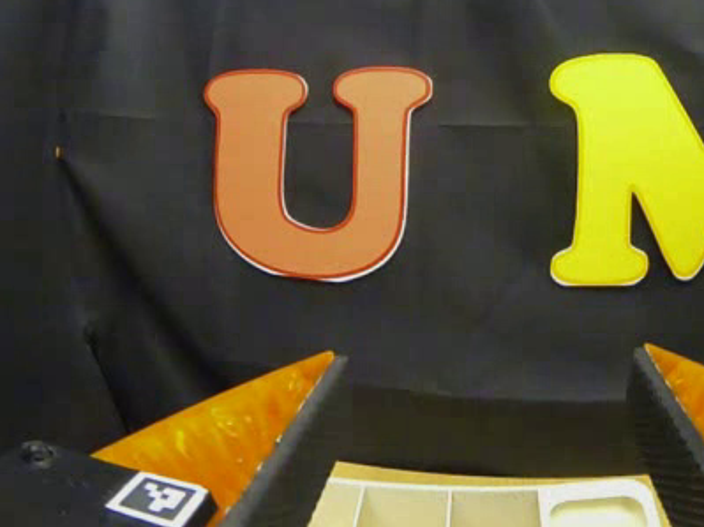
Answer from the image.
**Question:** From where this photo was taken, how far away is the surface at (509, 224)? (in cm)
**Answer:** 55.0 centimeters

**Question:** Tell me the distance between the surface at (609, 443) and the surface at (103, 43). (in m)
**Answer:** 0.853 meters

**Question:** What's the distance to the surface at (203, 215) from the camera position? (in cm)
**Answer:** 67.6 centimeters

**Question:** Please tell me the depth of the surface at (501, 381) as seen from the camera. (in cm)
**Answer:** 61.4 centimeters

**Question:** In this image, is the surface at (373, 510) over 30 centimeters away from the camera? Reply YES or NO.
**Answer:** YES

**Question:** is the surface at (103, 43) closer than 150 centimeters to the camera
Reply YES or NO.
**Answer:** YES

